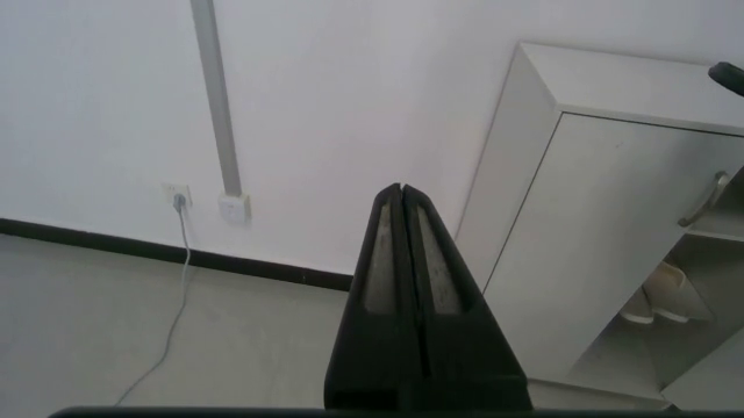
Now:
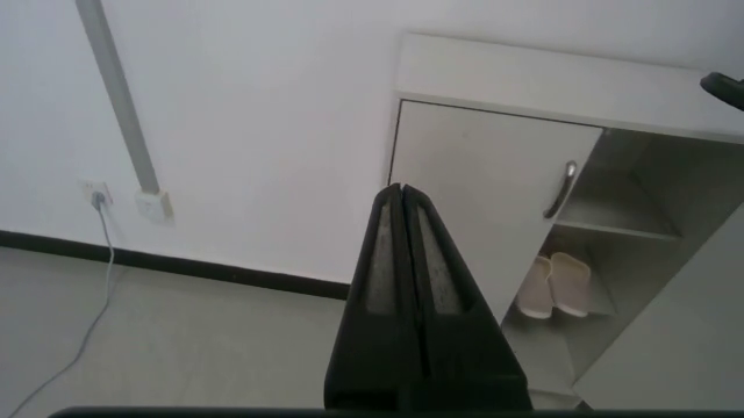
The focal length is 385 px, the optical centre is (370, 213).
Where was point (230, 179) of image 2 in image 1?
[317, 183]
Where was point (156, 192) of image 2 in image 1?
[238, 195]
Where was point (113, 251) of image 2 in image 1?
[189, 252]
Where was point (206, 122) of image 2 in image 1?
[301, 128]
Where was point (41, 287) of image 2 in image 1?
[120, 287]
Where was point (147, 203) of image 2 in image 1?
[229, 206]
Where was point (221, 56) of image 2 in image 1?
[327, 64]
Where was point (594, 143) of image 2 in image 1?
out of view
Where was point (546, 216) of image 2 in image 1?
[683, 225]
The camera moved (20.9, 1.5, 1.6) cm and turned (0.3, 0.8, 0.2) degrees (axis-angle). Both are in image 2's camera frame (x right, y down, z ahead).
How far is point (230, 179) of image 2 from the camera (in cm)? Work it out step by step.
Same point in image 1: (317, 183)
Lens distortion: small
Without the rotation = (317, 183) rotated by (-0.3, -0.8, -0.2) degrees = (311, 185)
Disparity in x = 311 - 230 = 81 px
Pixels from centre = 311 - 370 = -59 px
Depth = (focal length · move right - pixels from centre · move ahead) / disparity = (385 · 20.9 - (-59) · 1.6) / 81 = (8046.5 - (-94.4)) / 81 = 8140.9 / 81 = 100.5 cm
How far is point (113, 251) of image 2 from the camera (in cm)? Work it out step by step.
Same point in image 1: (189, 252)
Lens distortion: small
Without the rotation = (189, 252) rotated by (-0.3, -0.8, -0.2) degrees = (182, 255)
Disparity in x = 182 - 113 = 69 px
Pixels from centre = 182 - 370 = -188 px
Depth = (focal length · move right - pixels from centre · move ahead) / disparity = (385 · 20.9 - (-188) · 1.6) / 69 = (8046.5 - (-300.8)) / 69 = 8347.3 / 69 = 121.0 cm
